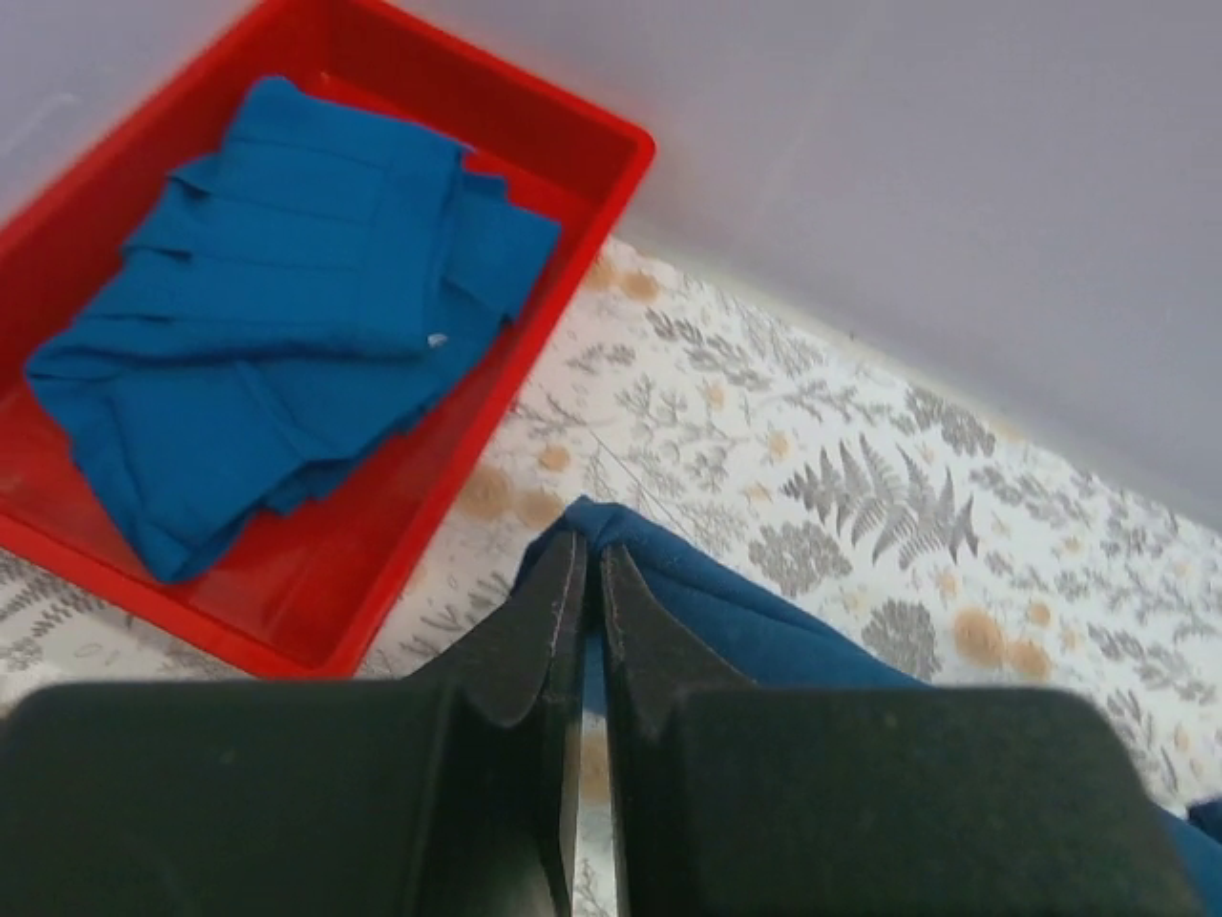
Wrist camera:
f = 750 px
[request] Need the blue cloth at 319,276's length. (Unit: centimeters)
[reply] 30.8 centimeters
[request] Compute the depth of the blue cloth at 319,276 in camera coordinates. (Unit: centimeters)
[reply] 45.9 centimeters
